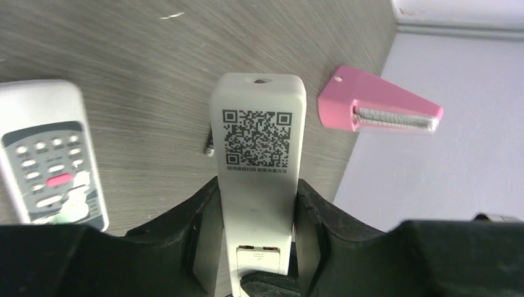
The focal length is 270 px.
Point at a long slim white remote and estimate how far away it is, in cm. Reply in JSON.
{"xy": [257, 104], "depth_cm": 9.5}
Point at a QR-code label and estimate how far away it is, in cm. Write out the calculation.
Position in the image: (257, 129)
Edge pixels: (225, 139), (289, 139)
Size in the image = 289 − 225 = 64 px
True size ≈ 2.5 cm
Depth = focal length × true size / size in the image = 270 × 2.5 / 64 = 10.5 cm
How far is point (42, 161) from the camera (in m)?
0.180
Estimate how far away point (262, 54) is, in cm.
34.9
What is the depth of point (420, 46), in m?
0.751
